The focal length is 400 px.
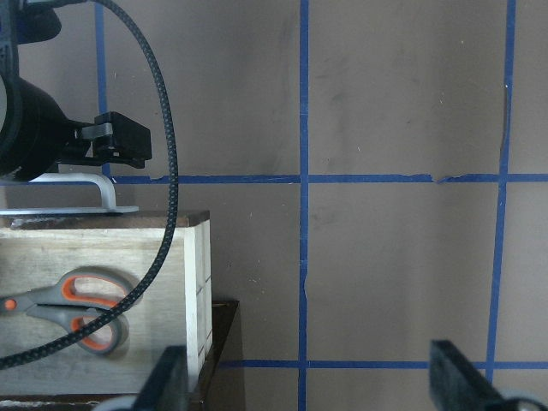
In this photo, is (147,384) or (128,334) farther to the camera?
(128,334)

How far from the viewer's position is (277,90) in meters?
0.476

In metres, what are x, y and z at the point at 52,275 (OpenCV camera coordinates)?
(-0.215, 0.066, 0.383)

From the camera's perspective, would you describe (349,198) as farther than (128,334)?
Yes

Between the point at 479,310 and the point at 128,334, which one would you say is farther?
the point at 479,310

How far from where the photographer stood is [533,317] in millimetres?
499

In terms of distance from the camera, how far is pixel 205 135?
19.11 inches

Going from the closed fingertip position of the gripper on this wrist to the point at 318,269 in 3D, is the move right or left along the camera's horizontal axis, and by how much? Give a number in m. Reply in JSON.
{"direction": "right", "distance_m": 0.043}

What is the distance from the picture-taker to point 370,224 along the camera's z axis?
492mm

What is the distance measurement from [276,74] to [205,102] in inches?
3.56

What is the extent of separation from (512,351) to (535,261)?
0.119 meters

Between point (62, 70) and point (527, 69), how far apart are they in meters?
0.554

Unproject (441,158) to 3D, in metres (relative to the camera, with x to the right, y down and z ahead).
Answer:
(0.201, -0.058, 0.479)

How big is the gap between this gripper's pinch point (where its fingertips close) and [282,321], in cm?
36.1

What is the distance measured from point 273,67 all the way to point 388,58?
0.444 ft

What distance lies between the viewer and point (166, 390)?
4.68 inches

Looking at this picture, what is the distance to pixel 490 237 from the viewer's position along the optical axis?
489 millimetres

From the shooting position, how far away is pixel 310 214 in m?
0.493

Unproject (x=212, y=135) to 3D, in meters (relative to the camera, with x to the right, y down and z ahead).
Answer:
(-0.076, -0.087, 0.485)

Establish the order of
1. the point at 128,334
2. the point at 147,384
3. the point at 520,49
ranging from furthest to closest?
the point at 520,49 → the point at 128,334 → the point at 147,384

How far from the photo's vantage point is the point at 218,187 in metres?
0.493

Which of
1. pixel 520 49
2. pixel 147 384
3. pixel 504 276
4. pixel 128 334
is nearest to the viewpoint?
pixel 147 384

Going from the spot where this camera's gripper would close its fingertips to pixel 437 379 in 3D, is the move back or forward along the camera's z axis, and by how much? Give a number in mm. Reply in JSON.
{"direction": "back", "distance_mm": 22}

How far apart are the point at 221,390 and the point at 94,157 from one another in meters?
0.355

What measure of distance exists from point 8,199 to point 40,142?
29.4 centimetres

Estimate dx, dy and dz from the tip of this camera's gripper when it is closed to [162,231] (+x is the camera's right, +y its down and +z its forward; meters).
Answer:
(-0.112, -0.036, 0.191)

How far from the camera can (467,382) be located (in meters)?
0.115
